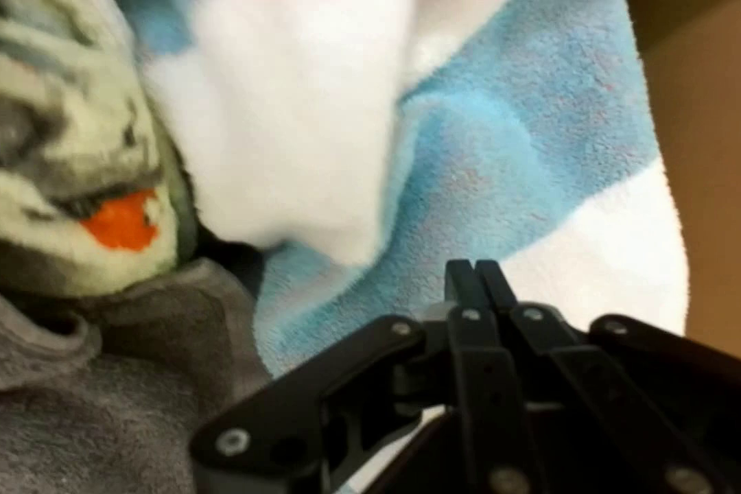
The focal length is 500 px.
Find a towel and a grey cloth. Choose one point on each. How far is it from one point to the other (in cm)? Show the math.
Towel: pixel (438, 121), depth ~ 20.2 cm
Grey cloth: pixel (84, 390), depth ~ 19.2 cm
Difference across the image ~ 17.2 cm
Depth difference = 20.2 - 19.2 = 1.0 cm
Distance = sqrt(difference across the image**2 + depth difference**2) = sqrt(17.2**2 + 1.0**2) = 17.2 cm
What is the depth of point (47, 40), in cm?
13.8
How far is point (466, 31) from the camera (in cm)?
21.2
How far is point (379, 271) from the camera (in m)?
0.20
